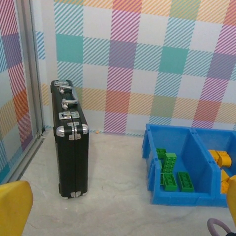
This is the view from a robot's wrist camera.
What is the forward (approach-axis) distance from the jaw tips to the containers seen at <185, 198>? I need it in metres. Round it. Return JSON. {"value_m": 0.27}
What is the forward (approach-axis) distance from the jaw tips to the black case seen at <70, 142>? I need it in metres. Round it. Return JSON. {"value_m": 0.26}
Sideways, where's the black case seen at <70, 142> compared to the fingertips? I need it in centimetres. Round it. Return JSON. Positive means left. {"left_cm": 11}
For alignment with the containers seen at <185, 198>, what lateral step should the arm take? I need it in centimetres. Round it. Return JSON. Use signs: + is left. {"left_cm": -14}
